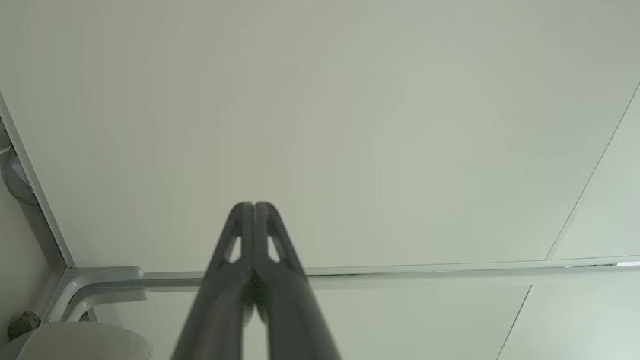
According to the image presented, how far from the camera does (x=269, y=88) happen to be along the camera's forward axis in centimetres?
65.4

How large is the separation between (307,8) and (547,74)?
43.9cm

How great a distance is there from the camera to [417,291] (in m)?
0.971

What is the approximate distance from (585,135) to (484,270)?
37.0 centimetres

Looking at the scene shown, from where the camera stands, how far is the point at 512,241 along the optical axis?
932 millimetres

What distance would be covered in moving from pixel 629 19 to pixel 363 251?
63.7 centimetres

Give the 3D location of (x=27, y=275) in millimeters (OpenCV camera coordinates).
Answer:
(-653, 214, 732)

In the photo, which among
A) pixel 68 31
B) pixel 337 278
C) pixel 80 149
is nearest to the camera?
pixel 68 31

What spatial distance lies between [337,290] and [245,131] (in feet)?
1.599

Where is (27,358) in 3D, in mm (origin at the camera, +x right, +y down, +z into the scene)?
(-482, 299, 536)

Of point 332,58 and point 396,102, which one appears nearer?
point 332,58

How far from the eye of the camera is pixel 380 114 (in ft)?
2.329

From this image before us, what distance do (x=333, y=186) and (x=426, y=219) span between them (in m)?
0.232

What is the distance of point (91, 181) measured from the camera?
699 millimetres

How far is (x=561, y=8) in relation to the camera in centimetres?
65.0

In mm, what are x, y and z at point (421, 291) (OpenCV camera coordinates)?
(250, 278, 969)

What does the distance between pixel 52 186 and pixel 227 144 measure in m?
0.382

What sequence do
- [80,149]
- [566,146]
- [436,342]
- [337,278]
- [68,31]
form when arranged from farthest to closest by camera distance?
[436,342] → [337,278] → [566,146] → [80,149] → [68,31]

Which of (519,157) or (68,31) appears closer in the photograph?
(68,31)

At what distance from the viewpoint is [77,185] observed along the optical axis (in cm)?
69.8

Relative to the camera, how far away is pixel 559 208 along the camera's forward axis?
891 millimetres

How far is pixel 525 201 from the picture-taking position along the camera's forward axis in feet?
2.842

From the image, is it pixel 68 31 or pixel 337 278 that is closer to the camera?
pixel 68 31
